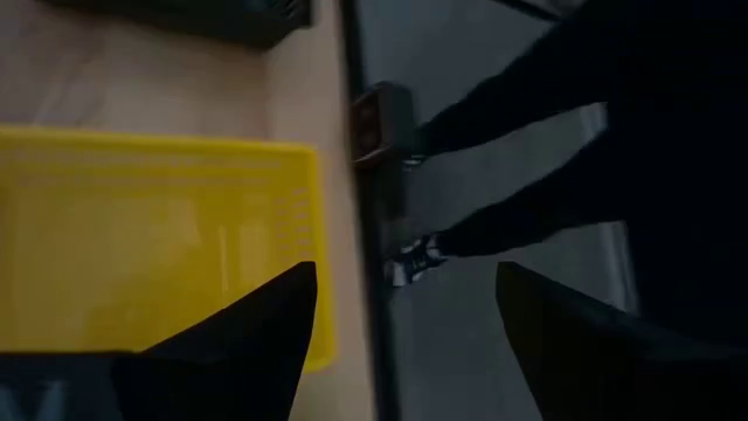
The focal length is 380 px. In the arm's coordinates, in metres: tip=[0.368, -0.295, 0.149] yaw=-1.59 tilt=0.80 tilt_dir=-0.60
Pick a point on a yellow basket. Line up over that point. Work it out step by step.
Yellow basket: pixel (154, 222)
Where the gripper would land: (275, 305)
Offset right in the image ≈ -0.073 m
Offset up in the image ≈ 0.043 m
Image right, in the arm's axes = (cos(yaw), sin(yaw)) = (cos(-1.59), sin(-1.59)) = (-0.019, -1.000)
Image up, in the arm's axes = (-sin(yaw), cos(yaw)) = (1.000, -0.019)
Move = offset right * image right + offset up * image up = -0.073 * (-0.019, -1.000) + 0.043 * (1.000, -0.019) = (0.044, 0.072) m
Target = tip + move = (0.368, -0.295) + (0.044, 0.072) = (0.412, -0.223) m
Length of the move = sqrt(0.044^2 + 0.072^2) = 0.084 m
Already lined up (within 0.02 m)? 0.084 >= 0.02, so no
